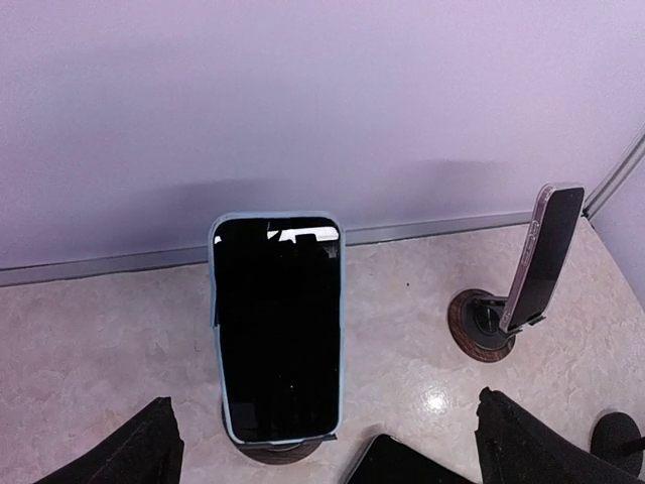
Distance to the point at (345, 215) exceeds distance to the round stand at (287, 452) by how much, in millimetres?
approximately 154 millimetres

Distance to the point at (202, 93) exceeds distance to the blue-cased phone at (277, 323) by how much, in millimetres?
approximately 51 millimetres

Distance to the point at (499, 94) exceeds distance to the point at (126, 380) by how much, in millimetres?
approximately 53 millimetres

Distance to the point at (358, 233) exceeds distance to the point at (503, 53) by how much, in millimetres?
approximately 151 millimetres

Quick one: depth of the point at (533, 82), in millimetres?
approximately 317 millimetres

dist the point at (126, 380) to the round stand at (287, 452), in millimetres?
approximately 155 millimetres

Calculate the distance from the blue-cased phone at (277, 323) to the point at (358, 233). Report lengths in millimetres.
approximately 254 millimetres

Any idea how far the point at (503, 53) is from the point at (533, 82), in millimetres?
approximately 68 millimetres

